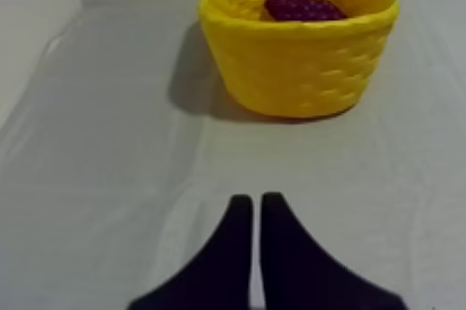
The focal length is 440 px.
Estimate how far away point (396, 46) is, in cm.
52.9
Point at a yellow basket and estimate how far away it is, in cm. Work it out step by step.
Pixel: (301, 55)
Edges: (202, 29), (392, 29)
Size in the image = 392 - 202 = 190 px
Real size ~ 17.4 cm
Distance = focal length * real size / size in the image = 440 * 17.4 / 190 = 40.3 cm
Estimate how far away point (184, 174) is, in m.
0.390
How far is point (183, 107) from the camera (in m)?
0.468
